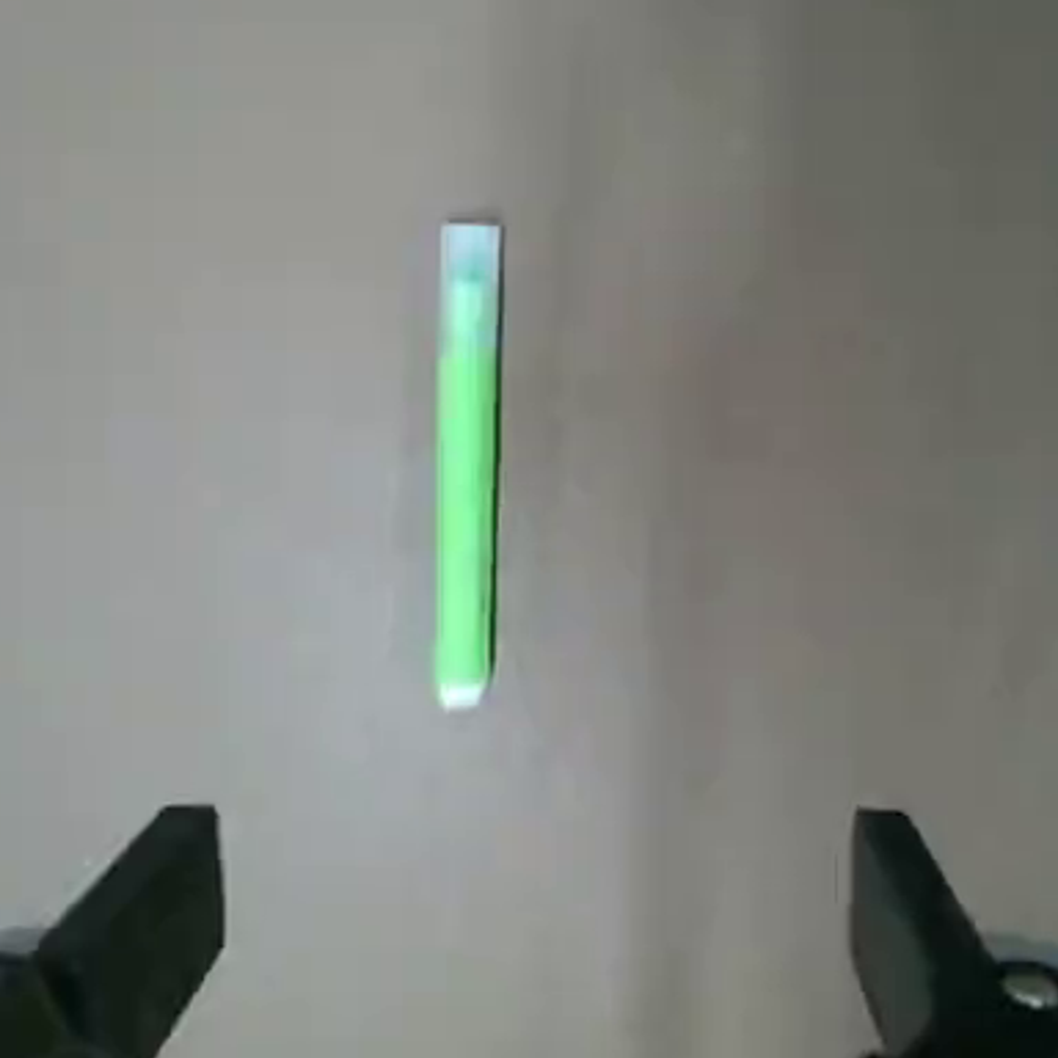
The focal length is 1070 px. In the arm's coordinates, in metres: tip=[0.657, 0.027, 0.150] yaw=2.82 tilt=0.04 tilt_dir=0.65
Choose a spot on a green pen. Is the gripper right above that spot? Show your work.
Green pen: pixel (464, 467)
Going straight down, the gripper lands at: (590, 575)
Offset right in the image ≈ -0.034 m
Offset up in the image ≈ 0.032 m
Image right, in the arm's axes = (cos(yaw), sin(yaw)) = (cos(2.82), sin(2.82)) = (-0.949, 0.316)
Image up, in the arm's axes = (-sin(yaw), cos(yaw)) = (-0.316, -0.949)
Move = offset right × image right + offset up × image up = -0.034 × (-0.949, 0.316) + 0.032 × (-0.316, -0.949) = (0.022, -0.041) m
Goal = tip + move = (0.657, 0.027) + (0.022, -0.041) = (0.679, -0.014) m
Distance to move = √(0.022² + (-0.041)²) = 0.047 m
Lined up (within 0.02 m)? 0.047 ≥ 0.02, so no
